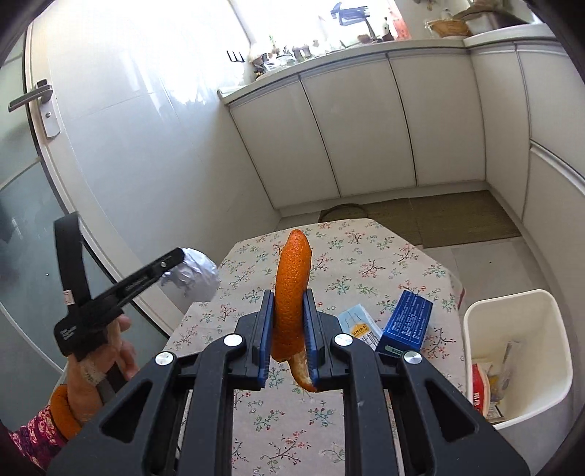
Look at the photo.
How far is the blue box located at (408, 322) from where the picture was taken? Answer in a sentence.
The blue box located at (408, 322) has a depth from the camera of 10.0in.
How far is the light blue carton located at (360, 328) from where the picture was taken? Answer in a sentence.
The light blue carton located at (360, 328) has a depth from the camera of 12.3in.
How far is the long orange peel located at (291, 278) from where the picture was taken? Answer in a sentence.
The long orange peel located at (291, 278) has a depth from the camera of 4.6in.
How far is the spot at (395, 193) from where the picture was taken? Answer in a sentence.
The spot at (395, 193) has a depth from the camera of 40.7in.
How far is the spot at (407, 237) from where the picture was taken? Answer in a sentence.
The spot at (407, 237) has a depth from the camera of 32.7in.
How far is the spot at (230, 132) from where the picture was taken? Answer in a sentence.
The spot at (230, 132) has a depth from the camera of 39.1in.
